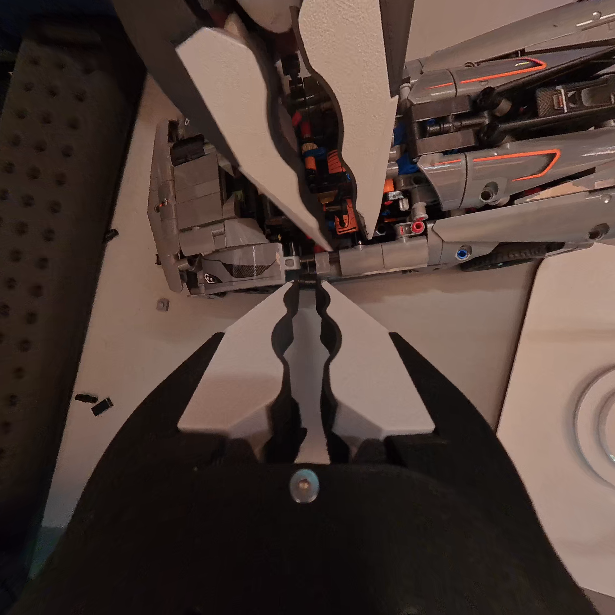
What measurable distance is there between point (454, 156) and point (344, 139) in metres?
0.06

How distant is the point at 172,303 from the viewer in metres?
0.21

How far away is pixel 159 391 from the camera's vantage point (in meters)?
0.07

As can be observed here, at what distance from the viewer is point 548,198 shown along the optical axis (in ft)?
0.41

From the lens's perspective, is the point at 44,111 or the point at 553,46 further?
the point at 44,111

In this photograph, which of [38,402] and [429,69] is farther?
[38,402]

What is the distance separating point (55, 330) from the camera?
7.83 inches

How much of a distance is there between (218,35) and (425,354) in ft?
0.66

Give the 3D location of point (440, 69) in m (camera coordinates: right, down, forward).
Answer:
(0.069, -0.124, 0.134)

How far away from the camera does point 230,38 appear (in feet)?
0.28

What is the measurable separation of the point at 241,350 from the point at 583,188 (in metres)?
0.17

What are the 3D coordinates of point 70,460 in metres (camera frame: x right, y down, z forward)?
(-0.197, 0.127, 0.214)

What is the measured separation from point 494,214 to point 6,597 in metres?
0.40

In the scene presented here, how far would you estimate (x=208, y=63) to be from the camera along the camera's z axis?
91 millimetres

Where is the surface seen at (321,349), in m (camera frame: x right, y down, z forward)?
(0.011, 0.032, 0.197)

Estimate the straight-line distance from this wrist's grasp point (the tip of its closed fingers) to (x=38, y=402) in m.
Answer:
0.23

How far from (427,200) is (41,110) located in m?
0.29

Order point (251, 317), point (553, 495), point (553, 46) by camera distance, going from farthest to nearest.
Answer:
point (553, 495)
point (553, 46)
point (251, 317)

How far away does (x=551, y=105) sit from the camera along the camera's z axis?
0.378 ft

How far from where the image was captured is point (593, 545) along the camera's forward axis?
0.17m

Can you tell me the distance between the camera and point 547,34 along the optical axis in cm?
12.4

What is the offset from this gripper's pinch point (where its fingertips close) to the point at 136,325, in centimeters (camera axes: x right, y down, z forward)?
(-14.0, 2.9, 5.9)

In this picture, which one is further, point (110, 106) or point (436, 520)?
point (110, 106)

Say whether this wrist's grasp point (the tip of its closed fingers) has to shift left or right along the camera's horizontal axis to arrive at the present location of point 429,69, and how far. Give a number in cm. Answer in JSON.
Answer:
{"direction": "right", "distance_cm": 6.4}

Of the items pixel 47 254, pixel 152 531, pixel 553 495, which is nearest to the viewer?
pixel 152 531

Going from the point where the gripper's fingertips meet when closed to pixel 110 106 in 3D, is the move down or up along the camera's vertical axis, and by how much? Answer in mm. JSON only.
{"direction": "up", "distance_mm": 139}

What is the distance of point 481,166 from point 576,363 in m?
0.16
